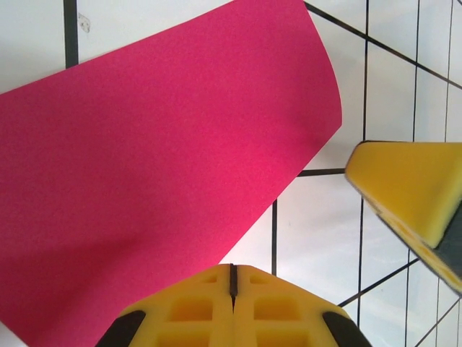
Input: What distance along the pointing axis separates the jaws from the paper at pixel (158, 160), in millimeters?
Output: Only counting the approach direction, the paper at pixel (158, 160) is forward of the fingertip plane by 38 millimeters.
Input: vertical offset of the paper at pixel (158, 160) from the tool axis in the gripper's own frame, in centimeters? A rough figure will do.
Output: The up/down offset of the paper at pixel (158, 160) from the tool axis, in the end effector's frame, is 3 centimeters up.
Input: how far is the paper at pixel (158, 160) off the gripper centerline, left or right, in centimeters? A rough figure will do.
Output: The TCP must translate sideways to align with the paper at pixel (158, 160), by 3 centimeters to the left.
